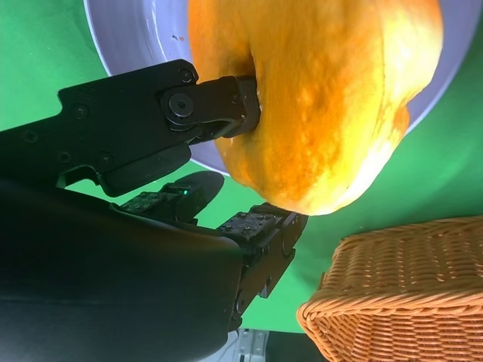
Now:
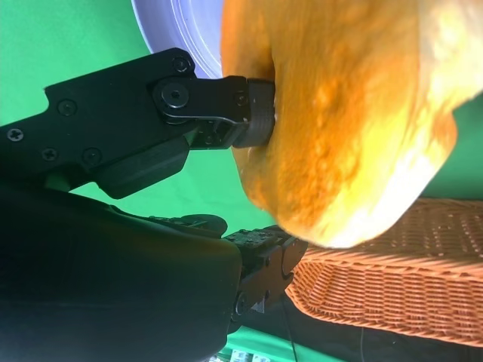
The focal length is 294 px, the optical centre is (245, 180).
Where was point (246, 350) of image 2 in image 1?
out of view
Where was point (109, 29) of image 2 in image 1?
hidden
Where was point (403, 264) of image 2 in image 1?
[460, 303]
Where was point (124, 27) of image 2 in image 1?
hidden
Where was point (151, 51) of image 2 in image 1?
hidden
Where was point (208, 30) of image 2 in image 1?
hidden
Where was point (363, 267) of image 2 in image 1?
[410, 313]
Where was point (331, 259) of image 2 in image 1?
[368, 308]
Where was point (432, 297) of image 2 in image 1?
out of view
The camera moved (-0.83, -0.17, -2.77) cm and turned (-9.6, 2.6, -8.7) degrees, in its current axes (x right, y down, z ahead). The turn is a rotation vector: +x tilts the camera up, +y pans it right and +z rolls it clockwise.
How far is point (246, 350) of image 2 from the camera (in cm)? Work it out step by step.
In image 1: out of view, so can't triangulate
Estimated depth: about 76.3 cm
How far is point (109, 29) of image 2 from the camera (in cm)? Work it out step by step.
In image 1: hidden, so can't triangulate
Estimated depth: about 22.7 cm
